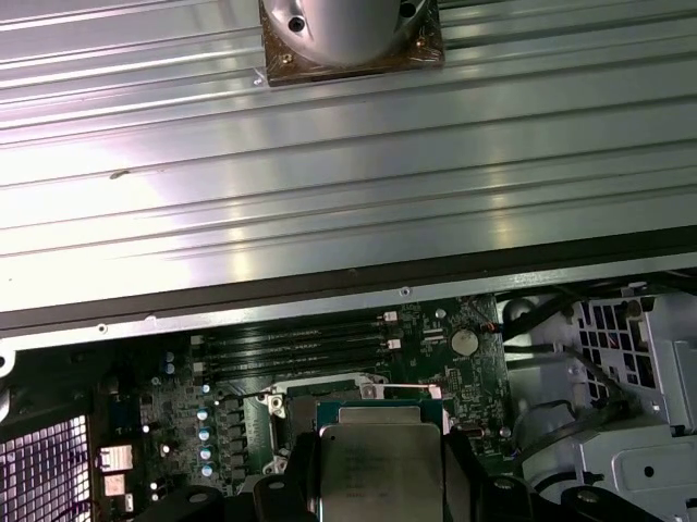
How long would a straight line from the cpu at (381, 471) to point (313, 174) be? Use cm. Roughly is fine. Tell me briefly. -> Approximately 28 centimetres.
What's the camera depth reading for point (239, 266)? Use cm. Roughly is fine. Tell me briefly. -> About 38 centimetres.
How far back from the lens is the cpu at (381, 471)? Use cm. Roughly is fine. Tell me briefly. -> Close to 15 centimetres.
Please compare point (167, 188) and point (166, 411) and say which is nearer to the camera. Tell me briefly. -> Point (166, 411), by the look of it.
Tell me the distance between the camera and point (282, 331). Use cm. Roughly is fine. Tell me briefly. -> About 34 centimetres.
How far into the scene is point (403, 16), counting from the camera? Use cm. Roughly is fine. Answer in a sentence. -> It's roughly 36 centimetres from the lens.
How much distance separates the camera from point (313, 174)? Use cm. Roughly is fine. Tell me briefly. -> 38 centimetres, roughly.
